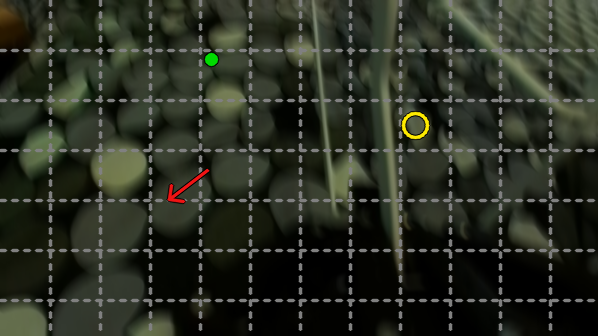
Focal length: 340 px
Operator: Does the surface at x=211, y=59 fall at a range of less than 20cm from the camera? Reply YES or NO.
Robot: NO.
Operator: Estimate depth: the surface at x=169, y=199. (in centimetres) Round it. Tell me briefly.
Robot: Its depth is about 27cm.
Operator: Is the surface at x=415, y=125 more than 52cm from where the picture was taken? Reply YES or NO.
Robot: NO.
